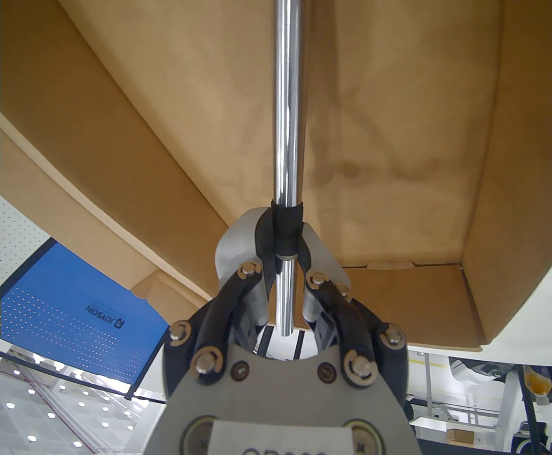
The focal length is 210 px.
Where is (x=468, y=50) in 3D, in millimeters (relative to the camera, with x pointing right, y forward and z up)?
(86, 78, 78)

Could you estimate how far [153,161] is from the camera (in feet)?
0.522

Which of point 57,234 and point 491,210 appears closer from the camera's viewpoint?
point 491,210

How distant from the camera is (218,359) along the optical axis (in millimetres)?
61

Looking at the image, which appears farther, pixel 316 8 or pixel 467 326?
pixel 467 326

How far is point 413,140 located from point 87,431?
19.324 feet

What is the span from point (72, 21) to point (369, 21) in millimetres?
175

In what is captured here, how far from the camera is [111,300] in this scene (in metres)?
1.515

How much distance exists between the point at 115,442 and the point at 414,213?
584.3cm

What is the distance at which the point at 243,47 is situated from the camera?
104 mm

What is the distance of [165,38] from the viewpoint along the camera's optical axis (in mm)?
110

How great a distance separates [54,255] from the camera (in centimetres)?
121.5

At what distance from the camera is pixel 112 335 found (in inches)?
60.14

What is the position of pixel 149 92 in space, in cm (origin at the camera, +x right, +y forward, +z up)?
(-8.5, 13.7, 9.3)

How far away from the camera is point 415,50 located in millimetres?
86

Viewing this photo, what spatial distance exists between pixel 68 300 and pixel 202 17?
1.867m

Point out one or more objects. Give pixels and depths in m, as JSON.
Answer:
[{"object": "steel rod", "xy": [286, 108], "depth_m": 0.092}]

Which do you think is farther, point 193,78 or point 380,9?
point 193,78
